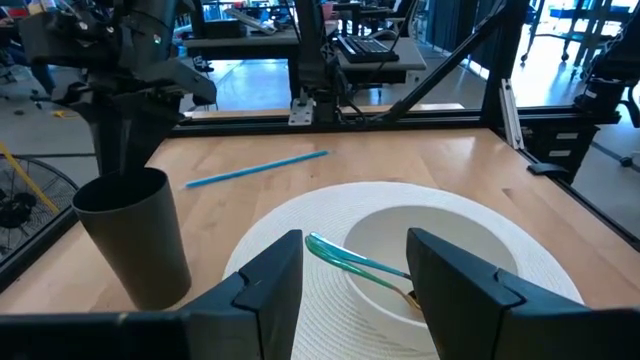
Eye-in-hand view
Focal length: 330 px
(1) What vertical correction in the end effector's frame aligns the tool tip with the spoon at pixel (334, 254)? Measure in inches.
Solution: For the arm to point straight at the spoon at pixel (334, 254), its up/down shift in the gripper's frame is 3.6 in down.
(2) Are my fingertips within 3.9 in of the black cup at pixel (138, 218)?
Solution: No
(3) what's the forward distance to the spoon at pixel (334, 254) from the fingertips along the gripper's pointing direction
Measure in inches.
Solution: Projected onto the approach axis, the distance from the fingertips to the spoon at pixel (334, 254) comes to 5.3 in.
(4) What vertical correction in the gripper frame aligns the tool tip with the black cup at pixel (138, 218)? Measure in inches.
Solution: The TCP, moving up or down in the tool frame to center on the black cup at pixel (138, 218), needs to go 2.6 in down.
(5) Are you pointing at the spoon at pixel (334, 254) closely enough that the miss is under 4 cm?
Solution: No
